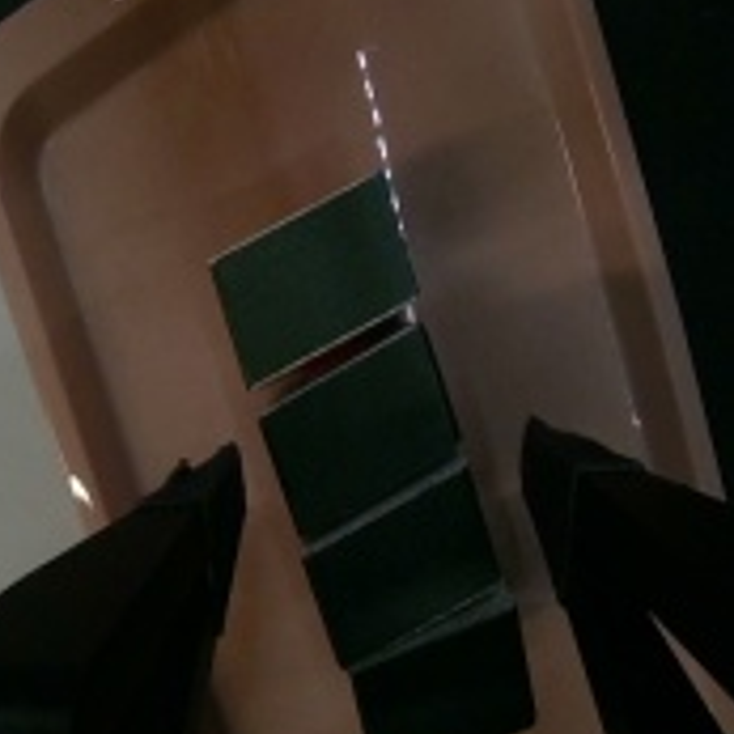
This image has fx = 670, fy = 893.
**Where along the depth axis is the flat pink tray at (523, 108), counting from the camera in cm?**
18.0 cm.

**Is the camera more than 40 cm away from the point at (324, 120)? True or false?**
False.

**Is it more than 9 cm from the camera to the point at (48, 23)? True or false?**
True.

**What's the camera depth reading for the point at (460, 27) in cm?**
17.8 cm.

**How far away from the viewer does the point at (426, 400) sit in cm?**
13.4 cm.

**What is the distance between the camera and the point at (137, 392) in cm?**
17.3 cm.

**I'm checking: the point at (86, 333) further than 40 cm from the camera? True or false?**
False.

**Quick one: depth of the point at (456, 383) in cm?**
18.1 cm.

